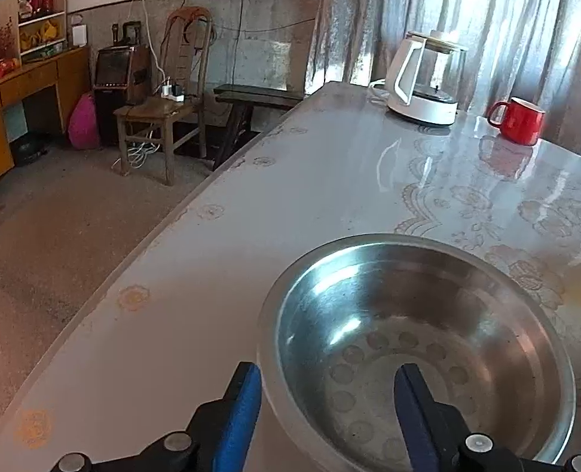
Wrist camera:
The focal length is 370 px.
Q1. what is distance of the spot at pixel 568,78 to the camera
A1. The picture puts the spot at pixel 568,78 at a depth of 1.32 m.

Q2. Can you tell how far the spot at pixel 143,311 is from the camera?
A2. The depth of the spot at pixel 143,311 is 0.24 m.

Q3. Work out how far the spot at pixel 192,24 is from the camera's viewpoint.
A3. The spot at pixel 192,24 is at a depth of 1.90 m.

